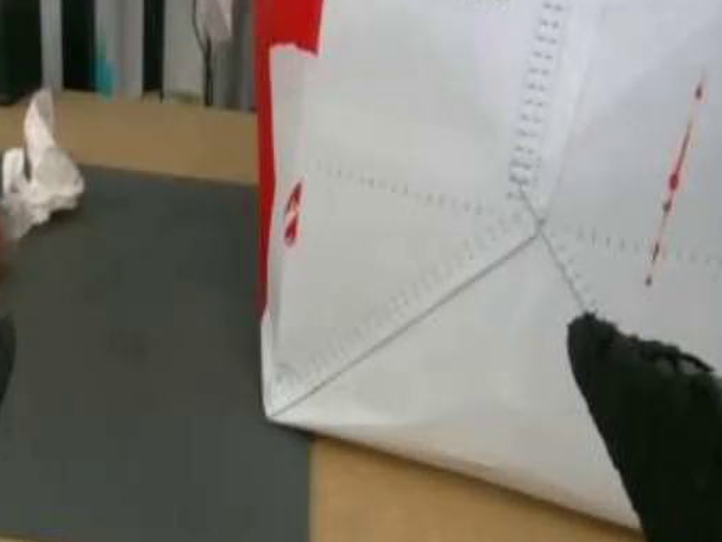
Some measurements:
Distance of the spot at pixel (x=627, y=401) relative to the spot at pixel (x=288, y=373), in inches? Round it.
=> Approx. 9 inches.
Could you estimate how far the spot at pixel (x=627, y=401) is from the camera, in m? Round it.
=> Approx. 0.12 meters.
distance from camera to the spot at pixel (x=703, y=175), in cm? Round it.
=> Approx. 27 centimeters.
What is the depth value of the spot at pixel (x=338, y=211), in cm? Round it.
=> Approx. 30 centimeters.
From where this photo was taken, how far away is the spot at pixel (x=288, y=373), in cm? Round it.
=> Approx. 32 centimeters.
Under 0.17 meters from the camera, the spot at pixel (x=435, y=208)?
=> No.
